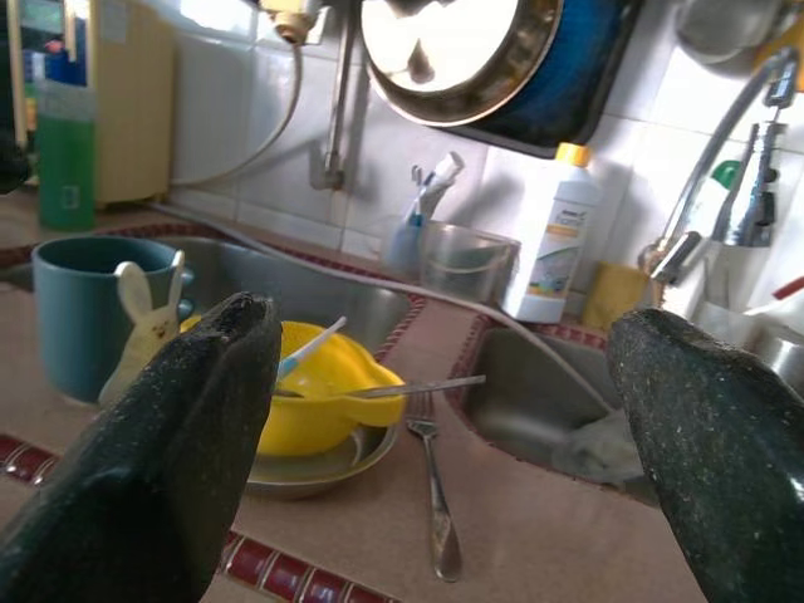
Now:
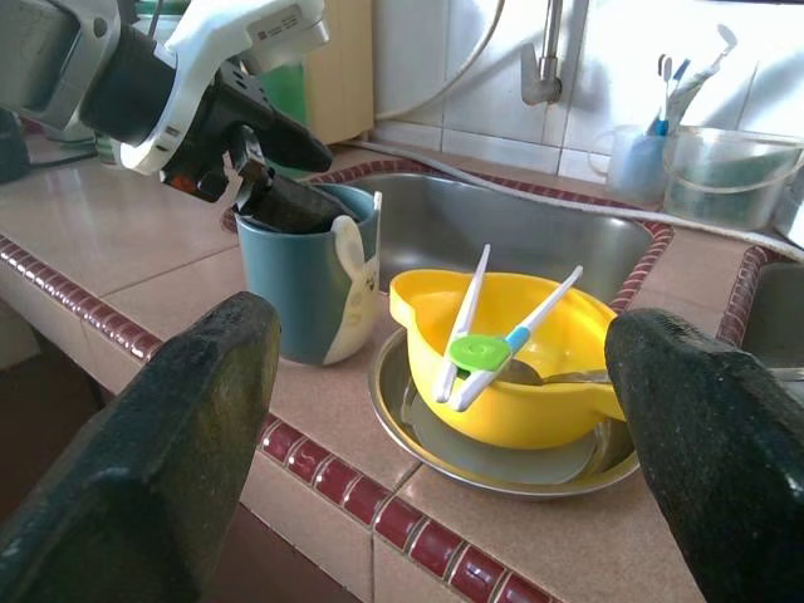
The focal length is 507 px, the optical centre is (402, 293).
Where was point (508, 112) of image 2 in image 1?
[298, 193]
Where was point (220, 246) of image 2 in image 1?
out of view
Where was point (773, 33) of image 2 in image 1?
[487, 163]
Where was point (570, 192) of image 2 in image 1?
[350, 266]
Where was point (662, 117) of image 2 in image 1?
[417, 212]
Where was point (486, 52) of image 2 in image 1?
[280, 141]
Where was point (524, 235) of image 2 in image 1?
[309, 301]
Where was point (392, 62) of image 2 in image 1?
[190, 134]
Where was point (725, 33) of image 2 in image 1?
[456, 158]
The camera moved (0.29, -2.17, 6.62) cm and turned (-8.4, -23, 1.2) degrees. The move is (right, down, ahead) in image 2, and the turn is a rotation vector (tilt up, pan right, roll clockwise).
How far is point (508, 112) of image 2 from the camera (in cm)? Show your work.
Same point in image 1: (298, 193)
Lens distortion: small
With the camera's turn undone = (298, 193) rotated by (8.4, 23, -1.2) degrees = (502, 112)
Parallax in x = 502 - 508 = -6 px, too small to triangulate
Depth by eye ≈ 70.4 cm
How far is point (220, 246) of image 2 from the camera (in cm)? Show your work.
Same point in image 1: out of view, so can't triangulate
Depth by eye ≈ 47.0 cm
